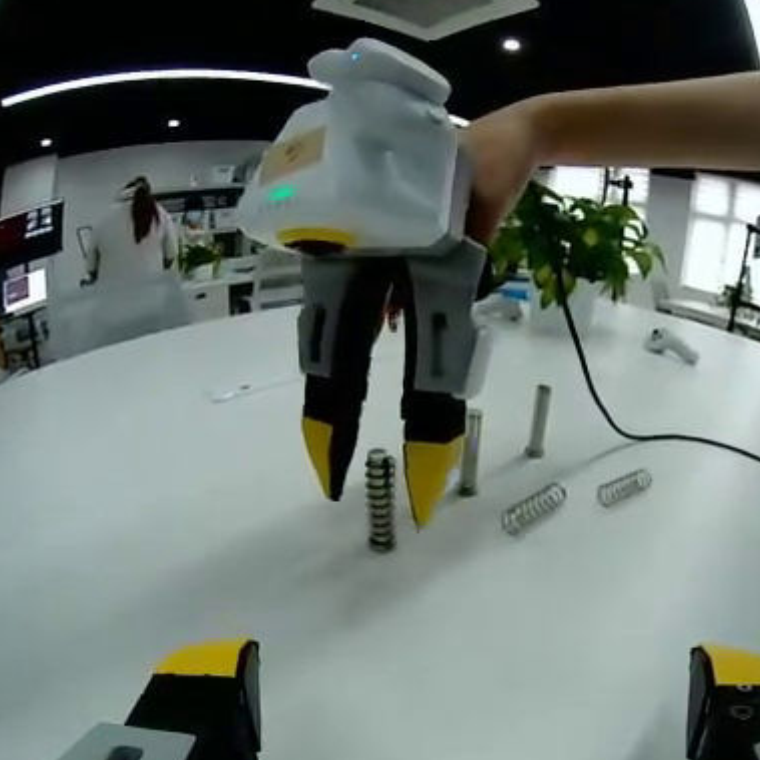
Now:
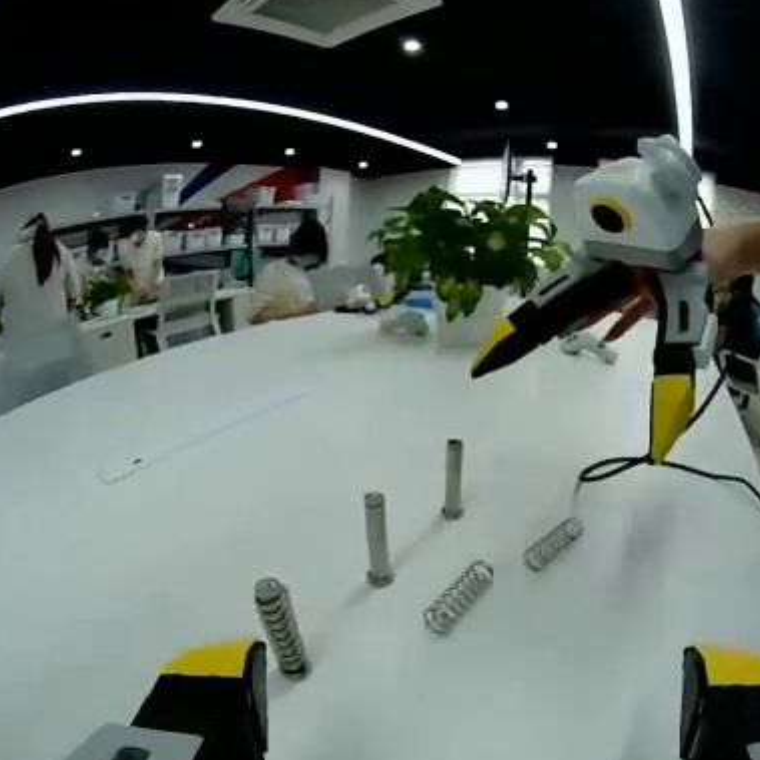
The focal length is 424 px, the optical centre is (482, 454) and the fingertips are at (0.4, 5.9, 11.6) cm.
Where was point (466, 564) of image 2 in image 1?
[543, 489]
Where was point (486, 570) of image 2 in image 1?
[561, 492]
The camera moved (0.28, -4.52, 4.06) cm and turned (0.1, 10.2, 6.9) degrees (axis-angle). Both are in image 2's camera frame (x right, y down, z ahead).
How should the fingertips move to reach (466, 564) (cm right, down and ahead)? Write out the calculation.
In image 1: (543, 489)
Lens distortion: small
With the camera's turn undone = (543, 489) rotated by (-0.1, -10.2, -6.9) degrees = (471, 486)
Disparity in y = 486 - 564 = -78 px
Pixels from centre = 486 - 454 = 32 px
Depth = (focal length * move down - pixels from centre * move ahead) / disparity = (424 * (-4.52) - 32 * 4.06) / (-78) = (-1916.48 - 129.92) / (-78) = -2046.4 / (-78) = 26.2 cm
Right of the camera: about -1.0 cm
Down from the camera: about 7.0 cm
Offset = (right, down, depth) - fingertips = (-1.0, 7.0, 26.2) - (0.4, 5.9, 11.6) = (-1.4, 1.1, 14.6) cm
Would the fingertips close on that exact spot? no
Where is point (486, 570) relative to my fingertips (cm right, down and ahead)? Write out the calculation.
In image 1: (561, 492)
Lens distortion: small
With the camera's turn undone = (561, 492) rotated by (-0.1, -10.2, -6.9) degrees = (489, 487)
Disparity in y = 487 - 570 = -83 px
Pixels from centre = 487 - 454 = 33 px
Depth = (focal length * move down - pixels from centre * move ahead) / disparity = (424 * (-4.52) - 33 * 4.06) / (-83) = (-1916.48 - 133.98) / (-83) = -2050.46 / (-83) = 24.7 cm
Right of the camera: about 0.3 cm
Down from the camera: about 6.9 cm
Offset = (right, down, depth) - fingertips = (0.3, 6.9, 24.7) - (0.4, 5.9, 11.6) = (-0.1, 1.0, 13.1) cm
Would the fingertips close on that exact spot? no
